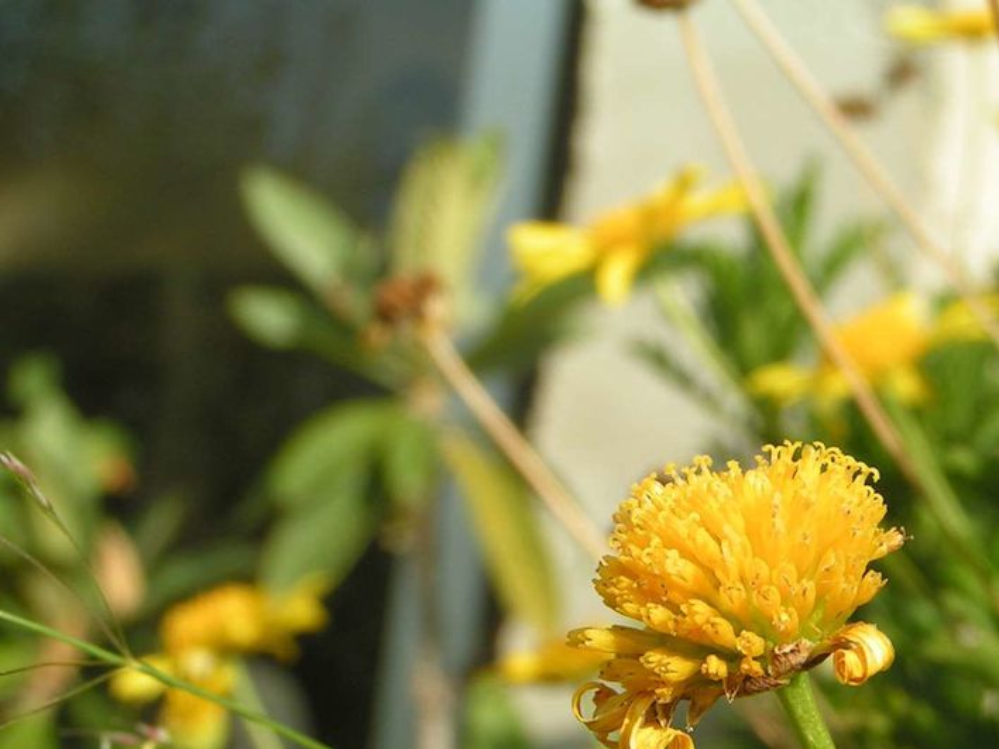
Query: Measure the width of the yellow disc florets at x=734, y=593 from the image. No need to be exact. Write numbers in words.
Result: nineteen millimetres
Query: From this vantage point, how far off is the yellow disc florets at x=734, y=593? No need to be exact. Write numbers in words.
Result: one hundred seventy-three millimetres
